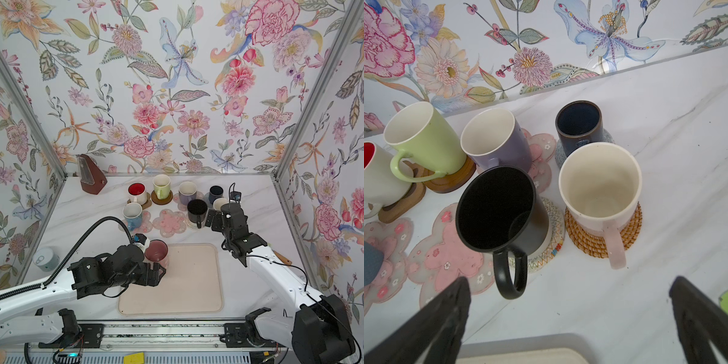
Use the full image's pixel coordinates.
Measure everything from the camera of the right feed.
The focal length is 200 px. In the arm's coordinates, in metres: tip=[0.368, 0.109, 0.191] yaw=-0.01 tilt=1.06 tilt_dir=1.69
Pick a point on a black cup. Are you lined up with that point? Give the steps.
Black cup: at (501, 211)
Spot straight below the gripper: (598, 303)
Gap right in the picture: about -0.119 m
Gap up in the picture: about 0.102 m
Picture right, in the arm's axes = (cos(yaw), sin(yaw)) = (cos(-0.01), sin(-0.01)) = (1.000, -0.010)
Picture up, in the arm's axes = (-sin(yaw), cos(yaw)) = (0.010, 1.000)
Move = gap right * picture right + gap up * picture up = -0.119 * (1.000, -0.010) + 0.102 * (0.010, 1.000) = (-0.118, 0.103) m
New position = tip + move = (0.368, 0.109) + (-0.118, 0.103) = (0.250, 0.212) m
Distance to move = sqrt((-0.118)^2 + 0.103^2) = 0.157 m
Lined up (within 0.02 m)? 0.157 >= 0.02, so no
